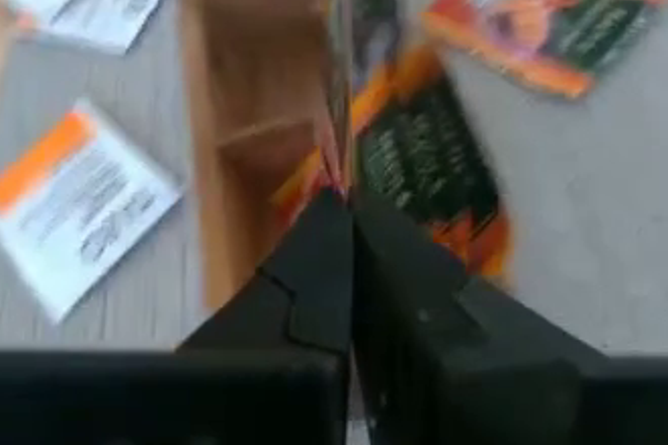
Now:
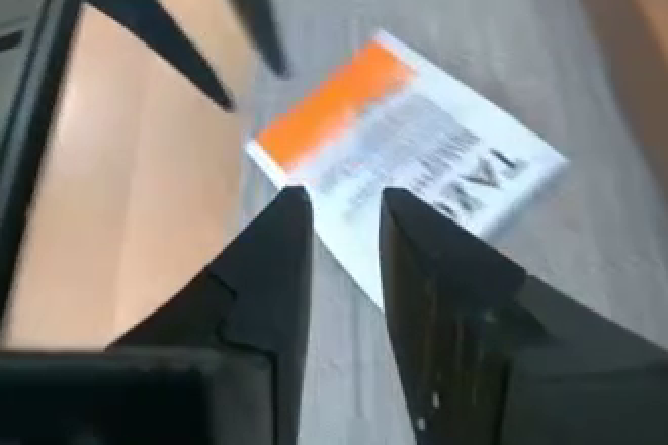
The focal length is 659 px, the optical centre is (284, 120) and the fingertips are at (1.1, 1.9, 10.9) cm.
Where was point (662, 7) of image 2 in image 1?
[202, 93]
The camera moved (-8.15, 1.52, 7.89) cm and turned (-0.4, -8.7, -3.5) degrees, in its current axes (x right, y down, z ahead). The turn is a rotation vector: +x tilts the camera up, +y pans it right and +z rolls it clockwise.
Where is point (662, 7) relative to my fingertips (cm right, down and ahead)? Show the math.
Match in image 1: (202, 93)
Lens distortion: small
With the camera's turn undone = (202, 93) rotated by (0.4, 8.7, 3.5) degrees = (304, 87)
Shift in x = 304 - 662 = -358 px
Pixels from centre = 304 - 284 = 20 px
Depth = (focal length * move right - pixels from centre * move ahead) / shift = (659 * (-8.15) - 20 * 7.89) / (-358) = (-5370.85 - 157.8) / (-358) = -5528.65 / (-358) = 15.4 cm
Right of the camera = (x - centre x) * depth / focal length = (662 - 284) * 15.4 / 659 = 8.8 cm
Down from the camera = (y - centre y) * depth / focal length = (7 - 120) * 15.4 / 659 = -2.6 cm
Offset = (right, down, depth) - fingertips = (8.8, -2.6, 15.4) - (1.1, 1.9, 10.9) = (7.7, -4.5, 4.5) cm
Between the fingers? no
